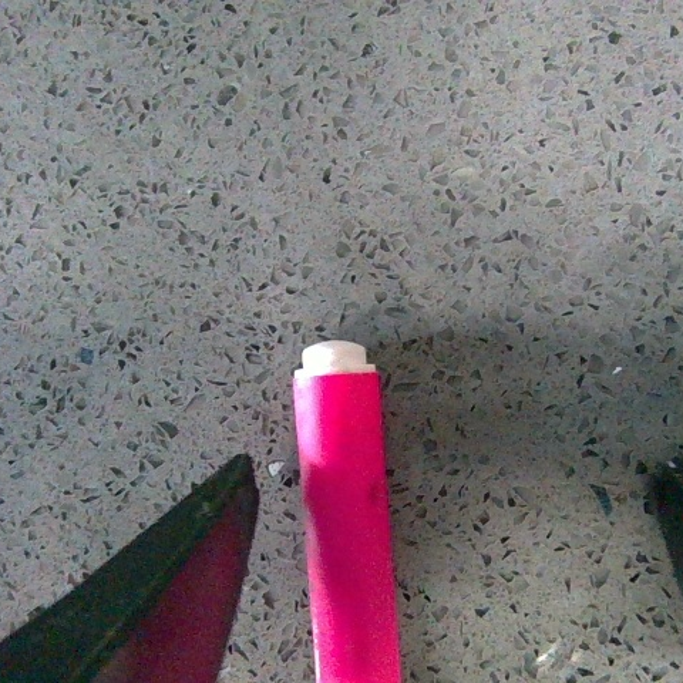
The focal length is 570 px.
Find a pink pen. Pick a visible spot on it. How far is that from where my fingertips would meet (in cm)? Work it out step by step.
Where the fingertips would meet: at (445, 475), depth ~ 10.0 cm
Pink pen: at (335, 384), depth ~ 9.7 cm
Ahead = object depth - fingertip depth = 9.7 - 10.0 = -0.3 cm
Right of the fingertips ~ -1.9 cm
Down from the fingertips ~ -1.6 cm
Straight-line distance = sqrt(ahead**2 + right**2 + down**2) = sqrt((-0.3)**2 + (-1.9)**2 + (-1.6)**2) = 2.5 cm
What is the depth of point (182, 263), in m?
0.11
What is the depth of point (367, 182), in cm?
10.9
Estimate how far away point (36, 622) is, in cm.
6.2
